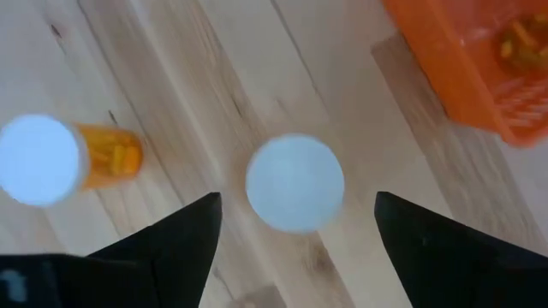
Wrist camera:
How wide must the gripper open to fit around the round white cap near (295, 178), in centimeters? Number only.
4.4
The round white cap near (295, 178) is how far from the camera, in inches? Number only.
5.0
